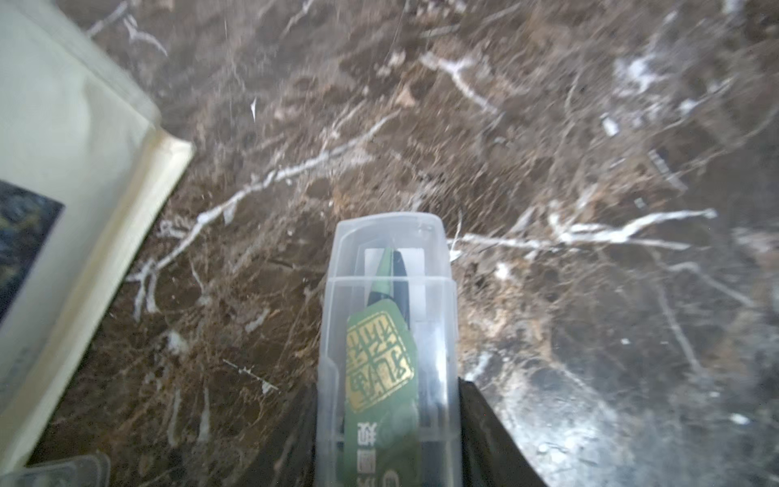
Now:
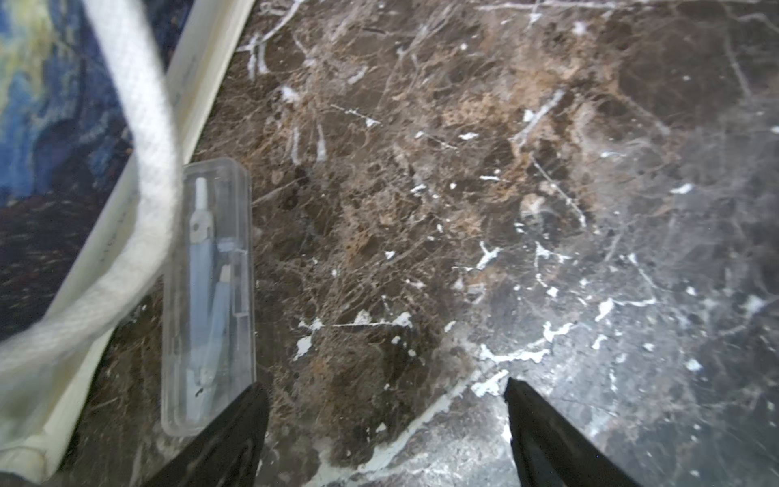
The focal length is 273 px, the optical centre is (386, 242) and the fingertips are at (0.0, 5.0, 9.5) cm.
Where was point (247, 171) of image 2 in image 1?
[109, 458]
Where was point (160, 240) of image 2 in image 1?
out of view
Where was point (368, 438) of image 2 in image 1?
out of view
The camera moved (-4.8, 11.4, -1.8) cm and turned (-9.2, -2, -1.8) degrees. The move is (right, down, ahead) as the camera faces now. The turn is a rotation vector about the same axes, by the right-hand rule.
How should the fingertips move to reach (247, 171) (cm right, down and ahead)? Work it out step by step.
Match in image 1: (109, 458)
Lens distortion: small
With the camera's turn undone = (109, 458) rotated by (9.2, 2, 1.8) degrees = (148, 382)
Shift in y = 382 − 171 = 211 px
Pixels from centre = 382 − 242 = 140 px
Depth = (focal length × move down − pixels from centre × move ahead) ÷ shift = (273 × 11.4 − 140 × (-1.8)) ÷ 211 = (3112.2 − (-252)) ÷ 211 = 3364.2 ÷ 211 = 15.9 cm
Right of the camera ≈ -8.1 cm
Down from the camera ≈ -3.9 cm
From the fingertips = (right, down, depth) − fingertips = (-8.1, -3.9, 15.9) − (0.0, 5.0, 9.5) = (-8.1, -8.9, 6.4) cm
Is that point where the fingertips would close? no
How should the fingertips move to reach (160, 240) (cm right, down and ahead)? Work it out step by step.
Match in image 1: out of view, so can't triangulate
Depth ≈ 8.8 cm
Right of the camera = (x − centre x) × depth ÷ focal length = (160 − 386) × 8.8 ÷ 273 = -7.3 cm
Down from the camera = (y − centre y) × depth ÷ focal length = (240 − 242) × 8.8 ÷ 273 = -0.1 cm
From the fingertips = (right, down, depth) − fingertips = (-7.3, -0.1, 8.8) − (0.0, 5.0, 9.5) = (-7.3, -5.1, -0.7) cm
Is that point where the fingertips would close? no
